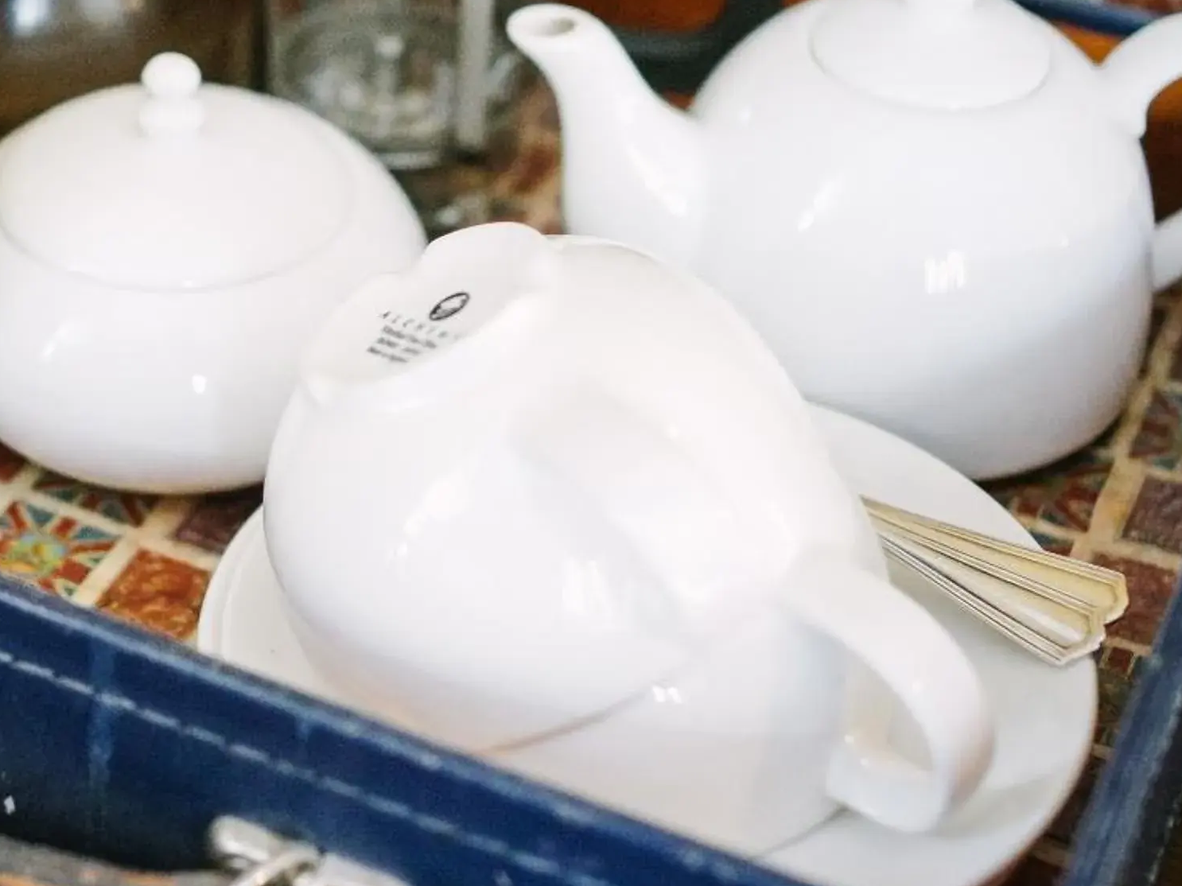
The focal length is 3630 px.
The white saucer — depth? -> Somewhere near 62.9 cm.
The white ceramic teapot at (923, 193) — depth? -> Somewhere near 70.1 cm.
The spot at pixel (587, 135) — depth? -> Somewhere near 72.5 cm.
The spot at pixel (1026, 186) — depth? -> Somewhere near 70.2 cm.
